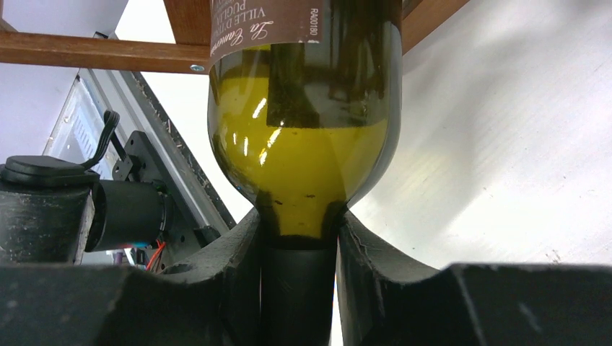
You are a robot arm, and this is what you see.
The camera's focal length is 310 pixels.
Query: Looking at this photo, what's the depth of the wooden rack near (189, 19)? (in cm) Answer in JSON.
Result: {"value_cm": 14.5}
